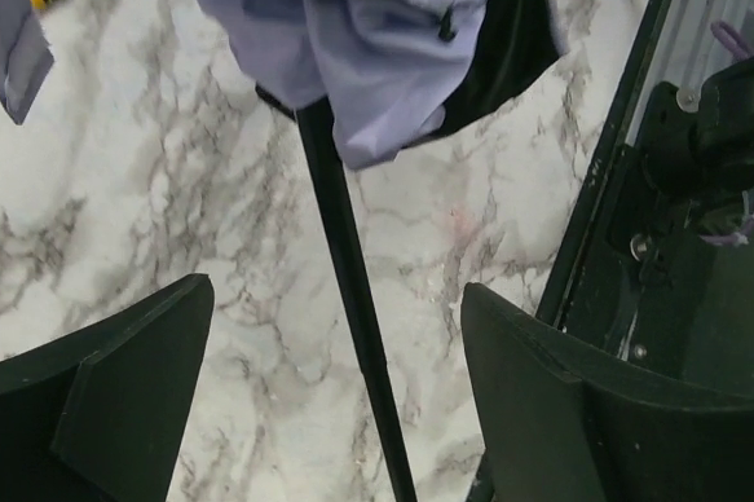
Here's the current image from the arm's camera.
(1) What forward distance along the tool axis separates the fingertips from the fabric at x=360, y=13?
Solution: About 0.009 m, forward only.
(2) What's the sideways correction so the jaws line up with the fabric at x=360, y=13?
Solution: I'd say 0.008 m to the right.
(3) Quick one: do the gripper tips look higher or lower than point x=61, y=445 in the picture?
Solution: The gripper tips are higher in the picture.
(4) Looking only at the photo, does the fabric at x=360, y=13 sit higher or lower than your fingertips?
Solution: The fabric at x=360, y=13 is higher in the photo.
